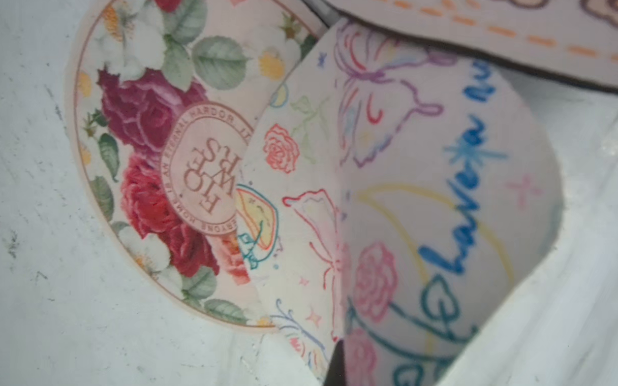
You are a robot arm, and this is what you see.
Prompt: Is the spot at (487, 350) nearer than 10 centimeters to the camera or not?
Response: No

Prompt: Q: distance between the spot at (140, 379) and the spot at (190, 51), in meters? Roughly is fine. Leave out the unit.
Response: 0.22

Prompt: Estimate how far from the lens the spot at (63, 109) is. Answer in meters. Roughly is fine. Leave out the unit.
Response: 0.21

